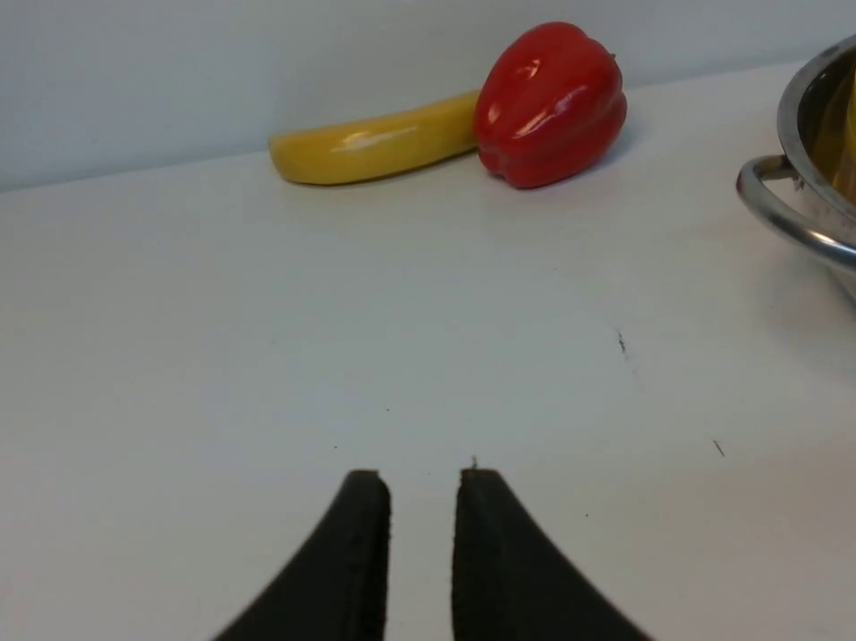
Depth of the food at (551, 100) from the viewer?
Roughly 43.3 cm from the viewpoint.
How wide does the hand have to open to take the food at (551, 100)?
It's about 7.9 cm across.
